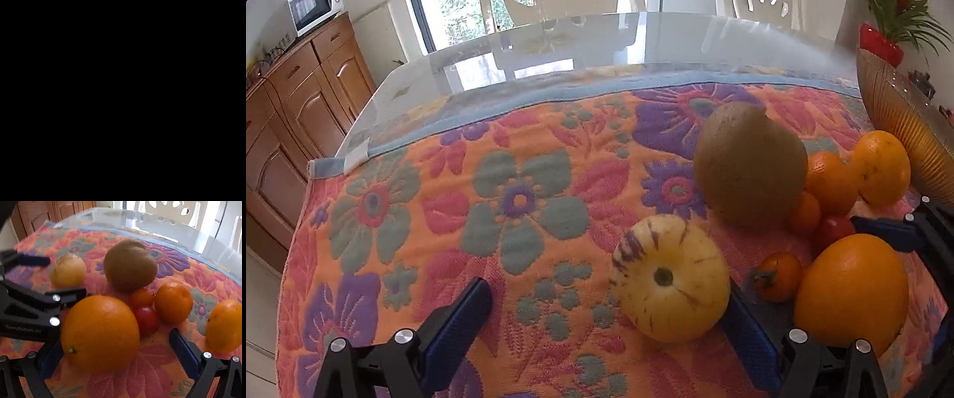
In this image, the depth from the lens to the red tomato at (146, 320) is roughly 9.8 cm.
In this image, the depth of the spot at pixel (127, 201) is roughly 137.6 cm.
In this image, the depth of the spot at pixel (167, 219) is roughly 36.1 cm.
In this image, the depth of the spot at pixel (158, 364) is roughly 9.5 cm.
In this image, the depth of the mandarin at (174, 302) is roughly 10.2 cm.
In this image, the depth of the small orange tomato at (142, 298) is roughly 11.6 cm.
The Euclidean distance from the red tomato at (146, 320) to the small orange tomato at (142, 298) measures 2.6 cm.
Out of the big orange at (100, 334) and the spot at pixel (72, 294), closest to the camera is the big orange at (100, 334).
